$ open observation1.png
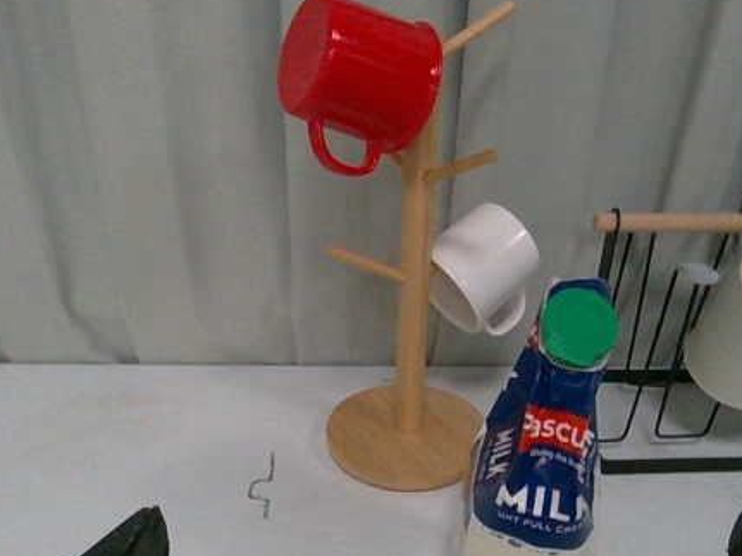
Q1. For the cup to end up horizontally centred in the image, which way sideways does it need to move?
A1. left

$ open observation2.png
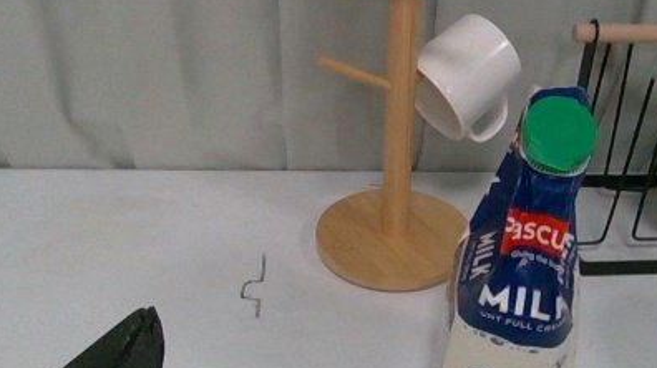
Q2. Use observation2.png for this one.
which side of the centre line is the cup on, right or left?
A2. right

